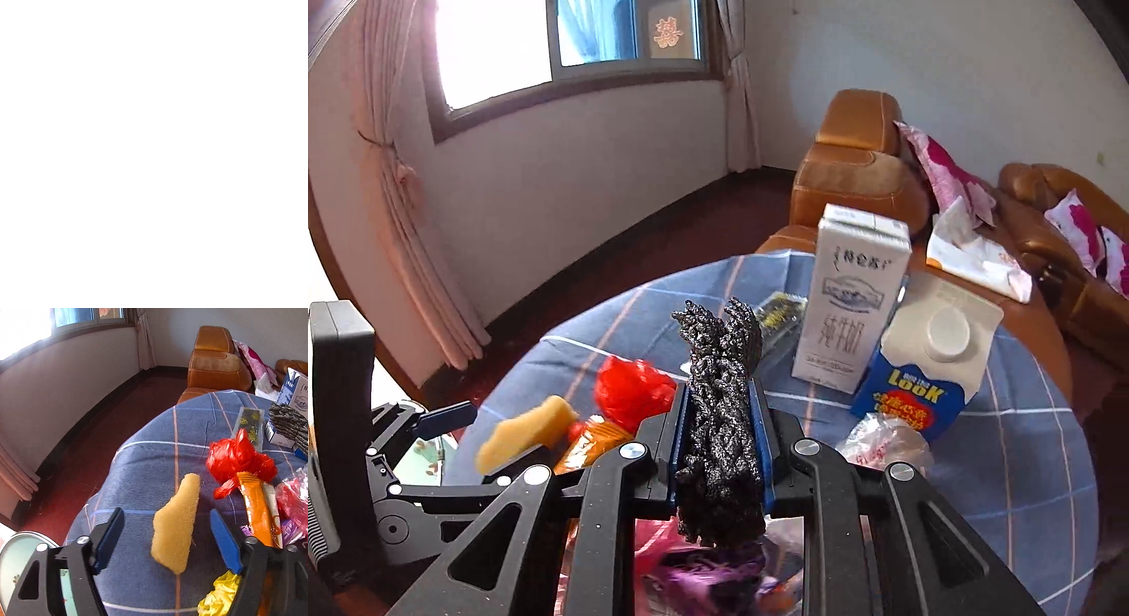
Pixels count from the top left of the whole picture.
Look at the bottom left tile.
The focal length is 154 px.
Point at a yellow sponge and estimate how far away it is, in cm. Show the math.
Location: (177, 524)
Edge pixels: (153, 519), (194, 525)
Span in pixels = sqrt((194 - 153)^2 + (525 - 519)^2) = 41 px
Physical span: about 3.1 cm
Distance = focal length * physical span / span in pixels = 154 * 3.1 / 41 = 11.6 cm
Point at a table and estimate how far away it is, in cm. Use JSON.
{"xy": [147, 467], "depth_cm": 17.1}
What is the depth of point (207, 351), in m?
0.789
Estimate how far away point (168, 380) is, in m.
1.908
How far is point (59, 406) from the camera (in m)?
0.889
